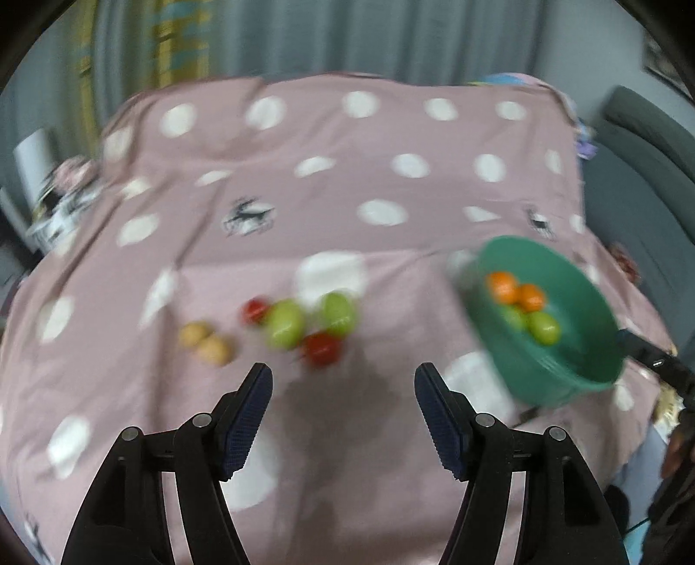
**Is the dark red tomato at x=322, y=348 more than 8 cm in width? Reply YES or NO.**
NO.

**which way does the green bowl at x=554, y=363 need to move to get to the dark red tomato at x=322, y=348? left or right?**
left

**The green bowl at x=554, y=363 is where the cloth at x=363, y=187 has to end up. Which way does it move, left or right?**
right

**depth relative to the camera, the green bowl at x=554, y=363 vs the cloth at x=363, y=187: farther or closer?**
closer

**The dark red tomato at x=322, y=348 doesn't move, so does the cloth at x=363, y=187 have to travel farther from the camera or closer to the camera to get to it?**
closer

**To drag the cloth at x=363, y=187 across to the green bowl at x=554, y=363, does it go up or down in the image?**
down

